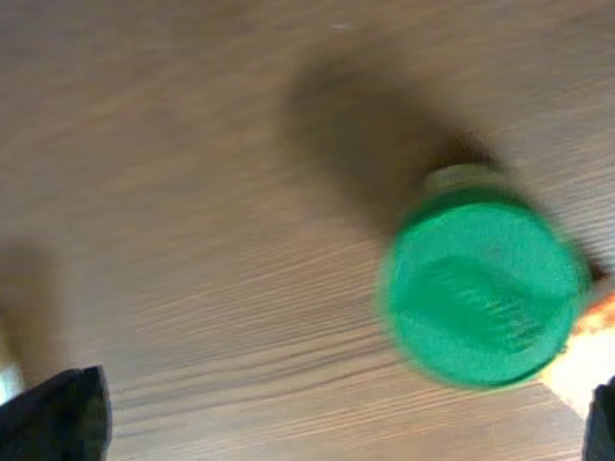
Along the approach axis only, how far from the fingertips to the green lid? Answer in a sentence.
Along the gripper's pointing direction, the green lid lies ahead of the fingertips by 78 millimeters.
left or right to line up w/ the green lid? Answer in a sentence.
To line up with the green lid, the gripper must shift right.
